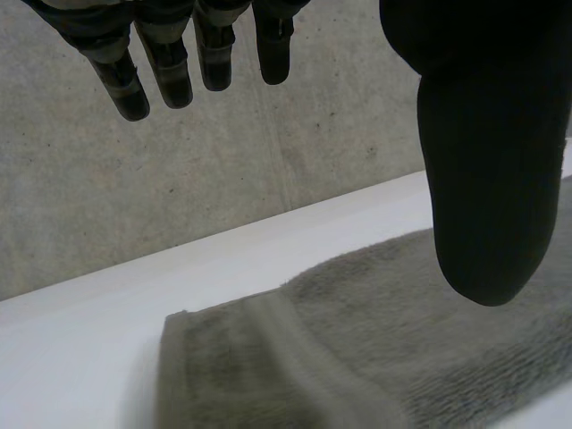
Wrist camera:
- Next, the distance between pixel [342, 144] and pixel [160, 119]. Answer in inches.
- 14.1 in
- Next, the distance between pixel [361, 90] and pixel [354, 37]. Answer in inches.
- 4.2 in
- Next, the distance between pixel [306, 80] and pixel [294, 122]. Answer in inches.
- 3.3 in
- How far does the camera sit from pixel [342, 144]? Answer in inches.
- 28.8 in
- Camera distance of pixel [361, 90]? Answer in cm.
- 72.9 cm
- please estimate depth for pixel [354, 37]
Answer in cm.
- 70.7 cm
